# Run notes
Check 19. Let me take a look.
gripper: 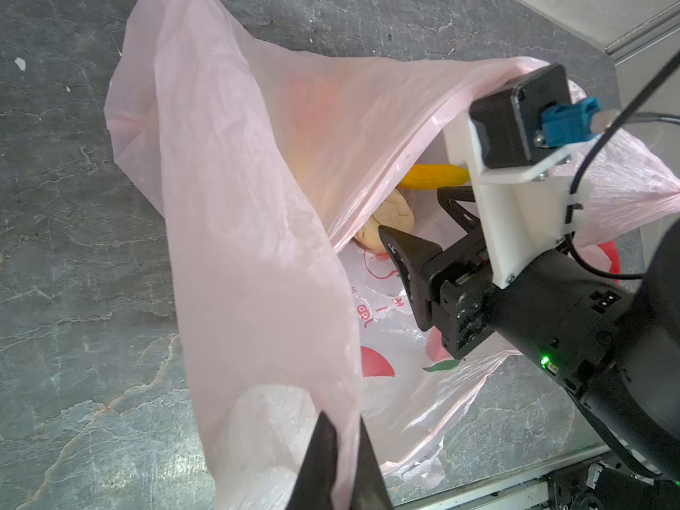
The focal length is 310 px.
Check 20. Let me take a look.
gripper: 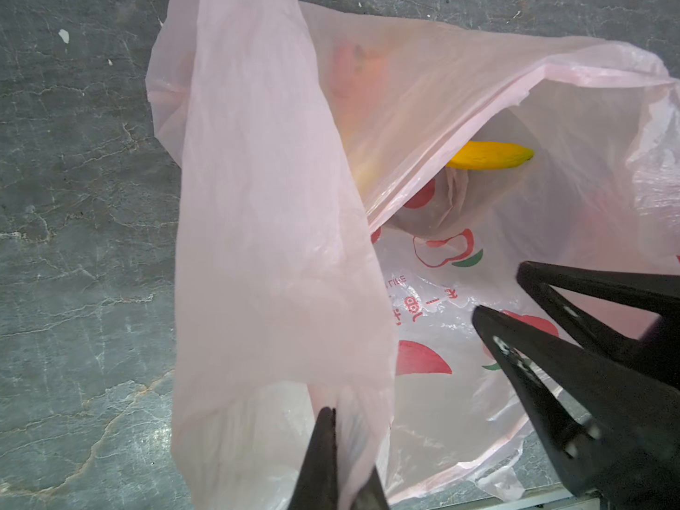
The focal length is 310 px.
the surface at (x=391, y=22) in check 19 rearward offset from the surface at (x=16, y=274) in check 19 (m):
0.190
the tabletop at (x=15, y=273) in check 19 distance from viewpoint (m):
0.233
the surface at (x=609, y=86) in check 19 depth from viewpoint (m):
0.663
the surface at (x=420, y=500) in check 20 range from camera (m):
0.318
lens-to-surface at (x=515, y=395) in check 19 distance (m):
0.430
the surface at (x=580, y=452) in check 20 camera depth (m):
0.130
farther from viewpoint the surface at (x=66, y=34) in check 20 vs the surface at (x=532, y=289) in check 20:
surface at (x=66, y=34) in check 20
